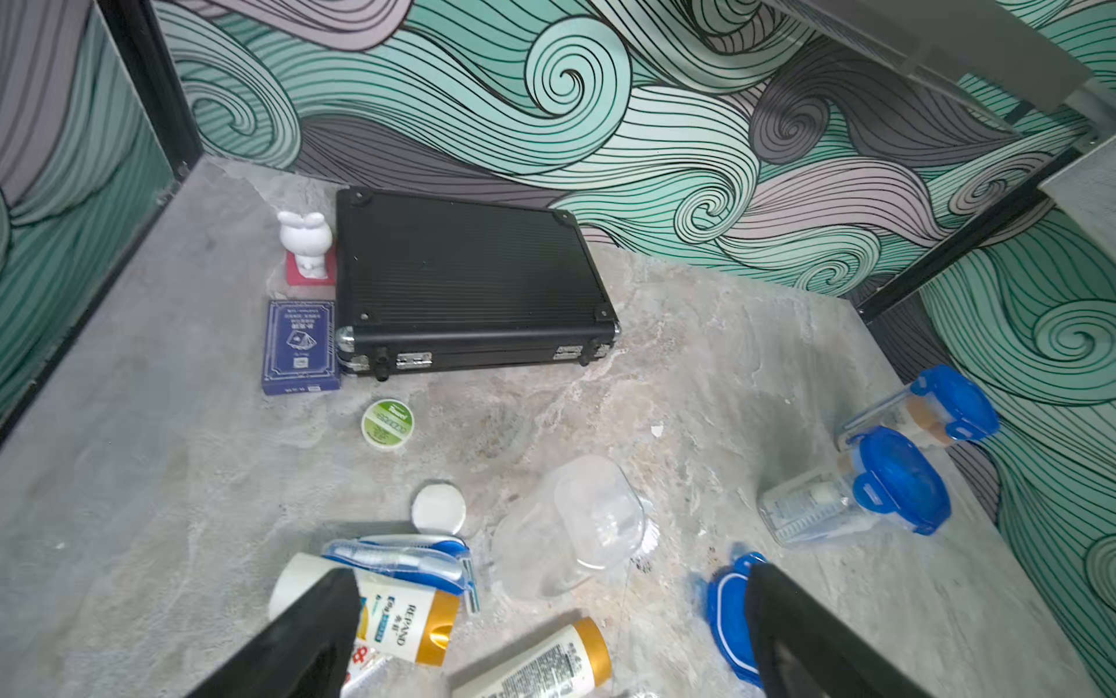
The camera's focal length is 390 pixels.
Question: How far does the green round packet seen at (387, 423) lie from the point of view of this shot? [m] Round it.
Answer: About 0.37 m.

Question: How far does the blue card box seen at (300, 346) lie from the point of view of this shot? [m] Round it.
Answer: About 0.36 m.

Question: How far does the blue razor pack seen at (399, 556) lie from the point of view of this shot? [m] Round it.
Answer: About 0.28 m.

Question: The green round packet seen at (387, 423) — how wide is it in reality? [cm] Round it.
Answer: About 5 cm.

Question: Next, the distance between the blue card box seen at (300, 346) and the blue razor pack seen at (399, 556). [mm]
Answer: About 205 mm.

